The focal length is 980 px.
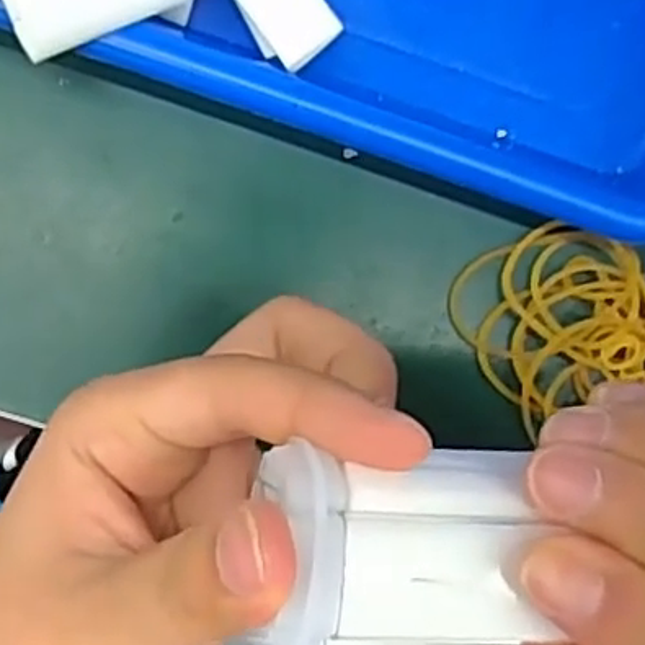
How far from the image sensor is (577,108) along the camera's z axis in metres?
0.298

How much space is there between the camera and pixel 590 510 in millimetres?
164

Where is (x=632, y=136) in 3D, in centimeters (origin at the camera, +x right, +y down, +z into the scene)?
(9.1, -5.4, 30.0)

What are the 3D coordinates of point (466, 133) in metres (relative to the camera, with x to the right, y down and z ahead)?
(0.041, -0.055, 0.293)

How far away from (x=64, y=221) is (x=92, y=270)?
0.053 feet

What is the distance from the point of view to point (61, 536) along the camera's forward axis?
195 mm

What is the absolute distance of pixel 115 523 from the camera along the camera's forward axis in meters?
0.195

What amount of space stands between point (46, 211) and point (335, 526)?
0.534 feet

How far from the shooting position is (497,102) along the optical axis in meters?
0.296

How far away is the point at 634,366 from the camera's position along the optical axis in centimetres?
29.6

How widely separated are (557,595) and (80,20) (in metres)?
0.181

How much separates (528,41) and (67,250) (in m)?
0.149

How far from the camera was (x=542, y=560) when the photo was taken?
0.160 m

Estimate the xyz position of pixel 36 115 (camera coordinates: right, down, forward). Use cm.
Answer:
(-8.2, -5.9, 27.8)

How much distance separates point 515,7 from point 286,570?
207 millimetres

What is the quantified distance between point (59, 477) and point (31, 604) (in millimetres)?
26

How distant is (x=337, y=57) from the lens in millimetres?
286

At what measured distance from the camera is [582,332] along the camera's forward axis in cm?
29.2
